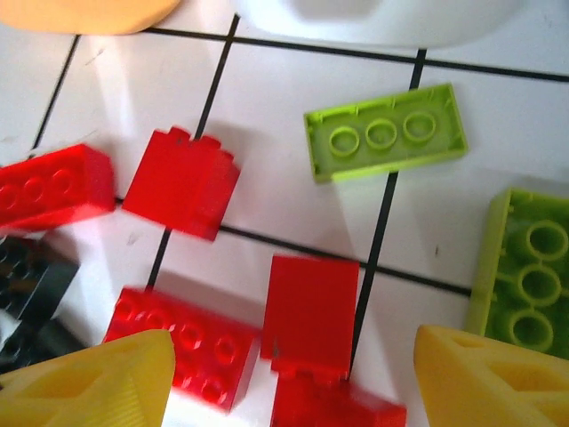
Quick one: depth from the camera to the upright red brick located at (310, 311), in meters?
0.126
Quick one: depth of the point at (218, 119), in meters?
0.181
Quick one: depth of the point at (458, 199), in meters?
0.150
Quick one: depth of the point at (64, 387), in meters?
0.071
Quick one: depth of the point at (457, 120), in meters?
0.142
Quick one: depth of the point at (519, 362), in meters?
0.069
